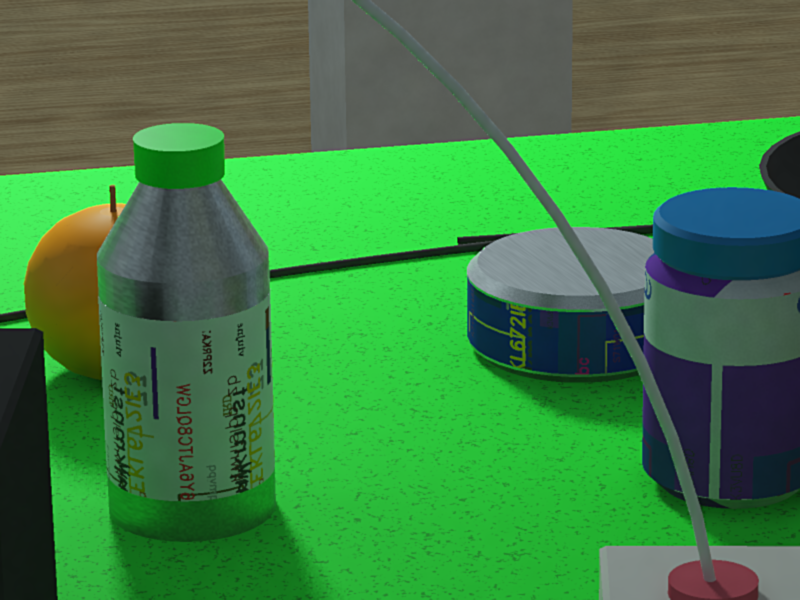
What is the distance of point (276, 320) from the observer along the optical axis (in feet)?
4.195

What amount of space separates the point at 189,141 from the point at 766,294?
0.198 m

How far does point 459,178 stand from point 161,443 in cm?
39.5

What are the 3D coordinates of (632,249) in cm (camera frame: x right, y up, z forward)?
(9.0, 2.0, 124.8)

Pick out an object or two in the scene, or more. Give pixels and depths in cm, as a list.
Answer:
- jar [725, 344]: 107.9 cm
- can [557, 304]: 120.1 cm

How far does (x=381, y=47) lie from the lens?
353.3cm

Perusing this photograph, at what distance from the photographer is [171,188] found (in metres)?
1.056

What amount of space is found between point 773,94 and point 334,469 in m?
2.937

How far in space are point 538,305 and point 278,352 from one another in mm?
109

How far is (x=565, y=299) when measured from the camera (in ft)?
3.942

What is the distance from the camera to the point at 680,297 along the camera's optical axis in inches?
42.54

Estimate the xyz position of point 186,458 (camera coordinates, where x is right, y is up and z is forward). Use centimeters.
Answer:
(-7.1, -5.3, 107.5)

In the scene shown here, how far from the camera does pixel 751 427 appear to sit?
1089mm

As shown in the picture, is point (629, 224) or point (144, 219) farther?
point (629, 224)

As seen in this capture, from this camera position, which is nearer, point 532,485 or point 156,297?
point 156,297

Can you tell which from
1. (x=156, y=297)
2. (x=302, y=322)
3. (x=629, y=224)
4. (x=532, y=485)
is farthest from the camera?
(x=629, y=224)

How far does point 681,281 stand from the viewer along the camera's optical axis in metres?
1.082

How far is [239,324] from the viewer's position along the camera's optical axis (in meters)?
1.066
